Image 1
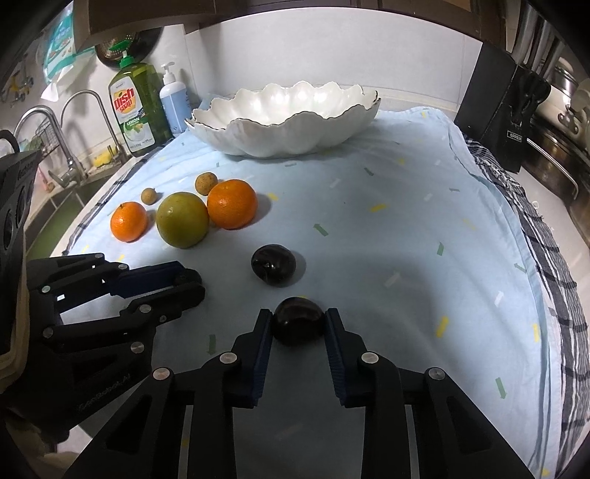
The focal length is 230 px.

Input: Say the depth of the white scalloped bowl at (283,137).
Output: approximately 21.4 centimetres
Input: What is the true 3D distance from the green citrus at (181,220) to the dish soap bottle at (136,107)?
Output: approximately 39.5 centimetres
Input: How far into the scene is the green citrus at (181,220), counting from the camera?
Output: approximately 16.2 centimetres
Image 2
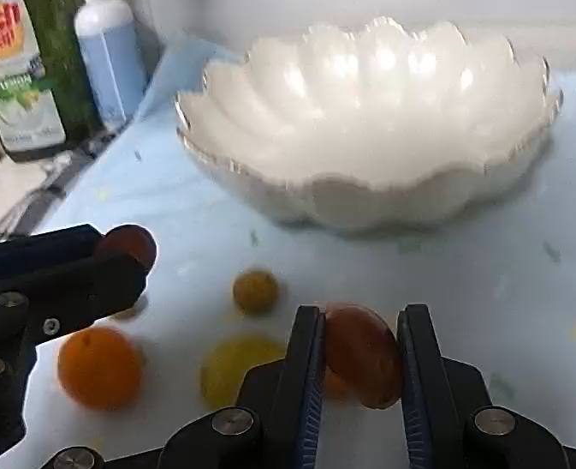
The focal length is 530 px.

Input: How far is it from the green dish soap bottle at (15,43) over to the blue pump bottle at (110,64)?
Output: approximately 9.9 centimetres
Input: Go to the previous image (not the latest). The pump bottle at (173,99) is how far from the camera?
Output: approximately 33.7 centimetres
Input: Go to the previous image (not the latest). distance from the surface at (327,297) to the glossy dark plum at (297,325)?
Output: approximately 3.8 centimetres
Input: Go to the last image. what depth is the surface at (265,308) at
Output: approximately 29.9 centimetres
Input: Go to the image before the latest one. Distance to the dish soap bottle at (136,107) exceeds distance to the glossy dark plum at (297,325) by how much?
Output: approximately 19.6 centimetres
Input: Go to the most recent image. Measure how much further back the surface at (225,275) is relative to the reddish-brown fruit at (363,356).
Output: approximately 21.4 centimetres
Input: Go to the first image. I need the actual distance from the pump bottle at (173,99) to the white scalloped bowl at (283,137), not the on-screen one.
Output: approximately 33.7 centimetres
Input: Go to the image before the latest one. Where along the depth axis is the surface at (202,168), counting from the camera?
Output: approximately 27.4 centimetres
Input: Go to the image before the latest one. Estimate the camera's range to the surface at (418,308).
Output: approximately 12.8 centimetres
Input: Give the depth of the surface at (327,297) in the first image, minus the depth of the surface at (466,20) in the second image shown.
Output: -33.7 centimetres
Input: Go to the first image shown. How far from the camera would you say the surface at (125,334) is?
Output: approximately 8.3 centimetres
